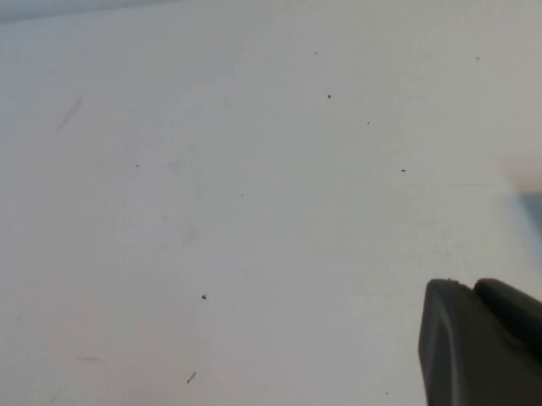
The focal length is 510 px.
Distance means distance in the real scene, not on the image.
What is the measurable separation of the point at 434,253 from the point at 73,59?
1.213 feet

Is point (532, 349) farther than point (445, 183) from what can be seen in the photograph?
No

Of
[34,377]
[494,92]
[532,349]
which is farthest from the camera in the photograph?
[494,92]

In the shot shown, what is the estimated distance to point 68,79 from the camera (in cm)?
44.3

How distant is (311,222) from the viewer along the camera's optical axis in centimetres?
28.9

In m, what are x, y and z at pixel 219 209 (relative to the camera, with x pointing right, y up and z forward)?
(-0.029, 0.000, 0.307)

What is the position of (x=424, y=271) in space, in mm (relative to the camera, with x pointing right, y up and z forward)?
(79, -31, 257)

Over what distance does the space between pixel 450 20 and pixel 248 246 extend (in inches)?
10.87

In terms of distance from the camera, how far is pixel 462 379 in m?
0.073

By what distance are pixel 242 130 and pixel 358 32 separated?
152 mm

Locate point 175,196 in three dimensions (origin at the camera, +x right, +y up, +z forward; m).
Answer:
(-0.058, 0.008, 0.320)

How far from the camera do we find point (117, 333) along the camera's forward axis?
0.850 feet

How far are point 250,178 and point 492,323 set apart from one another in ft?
0.786

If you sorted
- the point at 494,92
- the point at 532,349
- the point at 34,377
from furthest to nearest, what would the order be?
the point at 494,92 → the point at 34,377 → the point at 532,349

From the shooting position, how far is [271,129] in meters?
0.351

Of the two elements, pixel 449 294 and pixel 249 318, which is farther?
pixel 249 318

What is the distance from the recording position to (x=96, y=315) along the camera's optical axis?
26.9 cm

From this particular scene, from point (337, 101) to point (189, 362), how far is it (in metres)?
0.211

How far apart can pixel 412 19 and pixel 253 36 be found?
13.5 cm

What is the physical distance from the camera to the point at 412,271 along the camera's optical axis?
25.7 centimetres

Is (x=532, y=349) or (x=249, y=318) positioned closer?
(x=532, y=349)

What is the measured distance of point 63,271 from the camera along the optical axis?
0.958 ft

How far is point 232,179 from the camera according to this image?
0.323 metres
